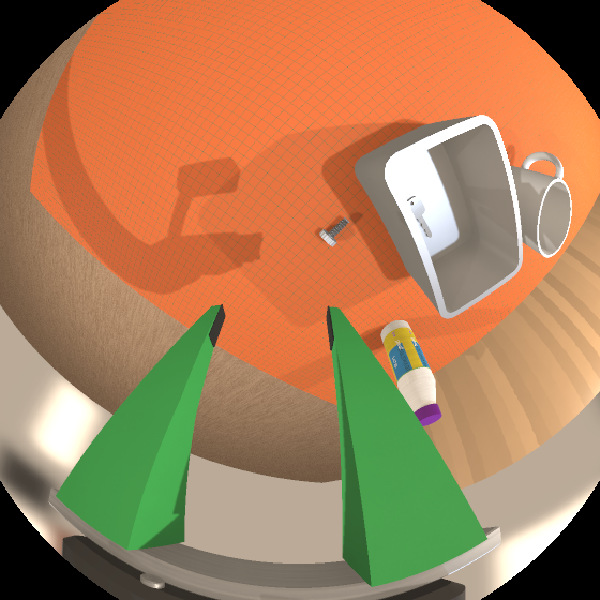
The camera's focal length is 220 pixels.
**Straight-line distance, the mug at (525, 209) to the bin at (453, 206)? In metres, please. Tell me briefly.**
approx 0.085m

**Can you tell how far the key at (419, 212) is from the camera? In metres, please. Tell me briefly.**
About 0.188m from the camera.

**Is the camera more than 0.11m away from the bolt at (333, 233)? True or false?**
True.

